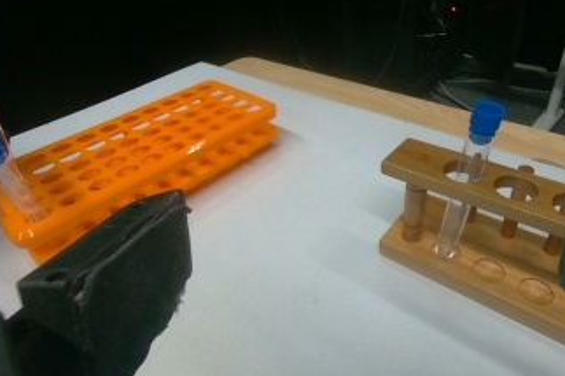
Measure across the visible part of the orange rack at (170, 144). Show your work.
Real size ~ 23.8 cm
Opposite edges: (1, 223), (257, 98)
Size in pixels = sqrt((257 - 1)**2 + (223 - 98)**2) = 285 px
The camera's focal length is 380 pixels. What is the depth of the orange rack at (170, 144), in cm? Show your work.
Depth = focal length * real size / size in pixels = 380 * 23.8 / 285 = 31.7 cm
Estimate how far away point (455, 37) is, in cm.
195.3
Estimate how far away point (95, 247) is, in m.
0.063
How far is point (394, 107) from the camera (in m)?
0.515
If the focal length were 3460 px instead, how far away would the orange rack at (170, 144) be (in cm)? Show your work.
Depth = focal length * real size / size in pixels = 3460 * 23.8 / 285 = 288.9 cm
